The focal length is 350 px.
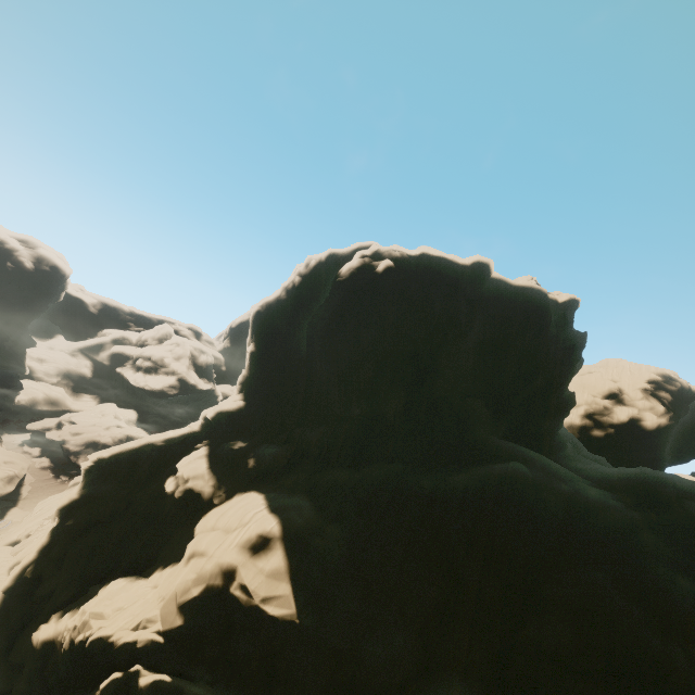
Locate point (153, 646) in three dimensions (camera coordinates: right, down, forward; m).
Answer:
(-10.69, 16.49, 19.16)

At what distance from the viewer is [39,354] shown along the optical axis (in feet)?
261

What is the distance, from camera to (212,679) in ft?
63.9

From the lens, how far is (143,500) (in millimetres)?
28359

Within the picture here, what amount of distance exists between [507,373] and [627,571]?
58.8ft

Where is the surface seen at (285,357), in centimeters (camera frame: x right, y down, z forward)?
(-612, 101, 3406)

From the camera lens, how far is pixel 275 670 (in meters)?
18.9

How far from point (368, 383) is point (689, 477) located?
246 feet

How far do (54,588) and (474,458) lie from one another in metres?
33.2

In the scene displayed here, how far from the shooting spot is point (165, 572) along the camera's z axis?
23016 millimetres

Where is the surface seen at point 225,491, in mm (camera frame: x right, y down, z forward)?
(-9487, 11173, 26984)

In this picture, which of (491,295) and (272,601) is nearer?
(272,601)

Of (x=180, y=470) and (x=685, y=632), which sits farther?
(x=180, y=470)

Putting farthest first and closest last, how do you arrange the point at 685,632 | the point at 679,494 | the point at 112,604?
the point at 679,494 > the point at 112,604 > the point at 685,632

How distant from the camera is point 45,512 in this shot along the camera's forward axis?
3784 cm

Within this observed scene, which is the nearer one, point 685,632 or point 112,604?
point 685,632

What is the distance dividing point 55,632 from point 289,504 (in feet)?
51.6

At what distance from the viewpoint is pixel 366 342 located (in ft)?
104

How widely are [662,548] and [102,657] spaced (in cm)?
3260

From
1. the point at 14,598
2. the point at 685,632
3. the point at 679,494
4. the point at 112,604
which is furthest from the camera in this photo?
the point at 14,598

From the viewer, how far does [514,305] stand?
35.5m

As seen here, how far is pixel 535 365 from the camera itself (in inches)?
1369

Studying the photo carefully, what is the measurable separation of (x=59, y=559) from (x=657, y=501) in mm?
43574
